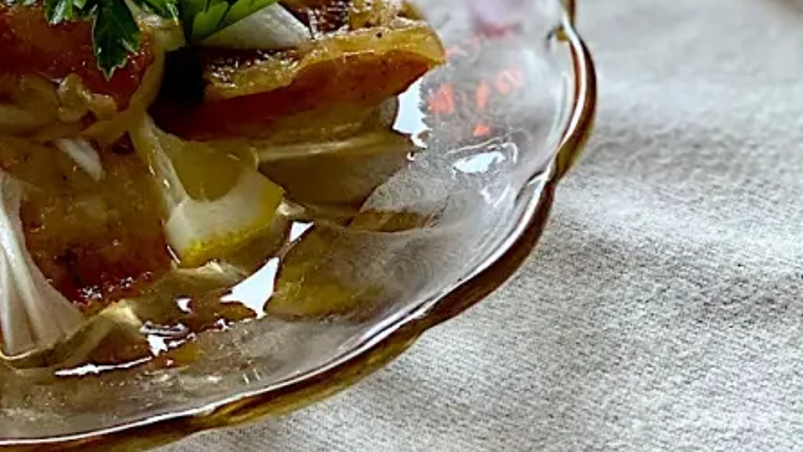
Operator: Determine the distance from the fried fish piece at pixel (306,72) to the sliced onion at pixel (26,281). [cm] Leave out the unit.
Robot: 5.1
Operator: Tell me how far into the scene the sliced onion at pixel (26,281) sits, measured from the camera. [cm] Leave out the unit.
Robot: 54.0
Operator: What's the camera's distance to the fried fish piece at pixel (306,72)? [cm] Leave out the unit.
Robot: 56.1
